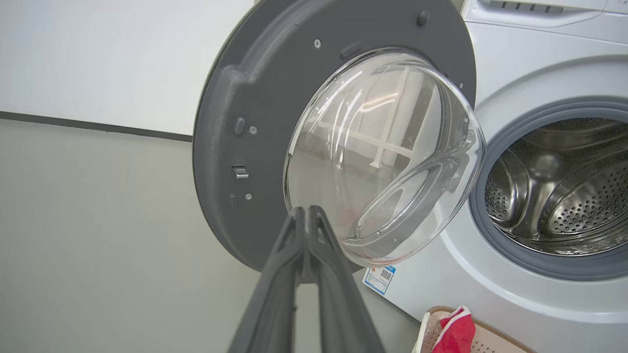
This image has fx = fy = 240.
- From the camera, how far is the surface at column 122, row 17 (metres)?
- 1.080 m
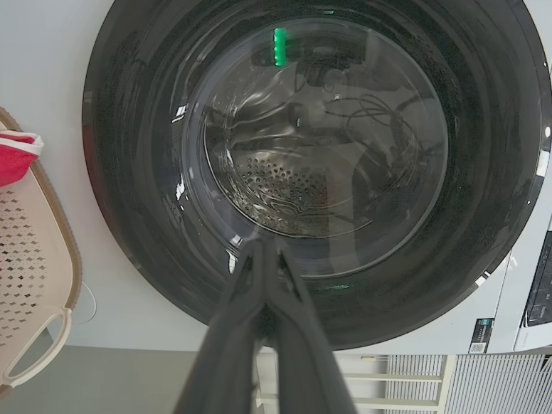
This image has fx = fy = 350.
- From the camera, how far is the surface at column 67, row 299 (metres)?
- 0.438 m
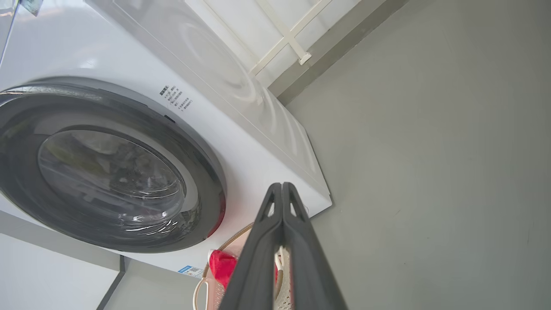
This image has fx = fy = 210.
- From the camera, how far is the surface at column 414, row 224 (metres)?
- 0.393 m
